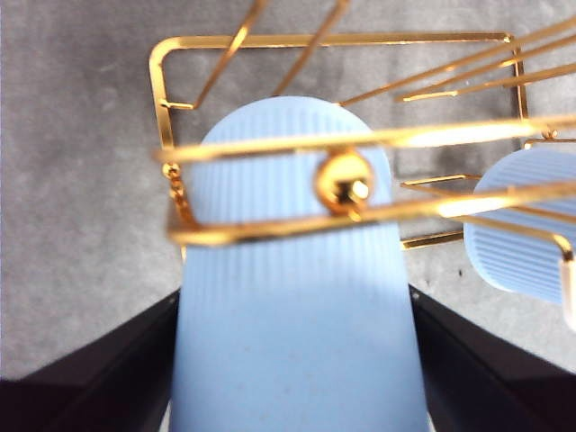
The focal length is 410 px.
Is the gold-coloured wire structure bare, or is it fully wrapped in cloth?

The wire structure is not fully wrapped, as many of its gold-coloured bars are exposed.

Distance from camera to the spot at [297, 332]: does it exceed 170 millimetres? True or false?

False.

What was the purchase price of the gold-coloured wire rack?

The price of the rack cannot be determined from the photo.

How much distance separates the camera from the point at [364, 80], in millimeters? Leave out the unit.

247

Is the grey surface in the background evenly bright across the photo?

No, it appears darker on the left and brighter towards the lower right.

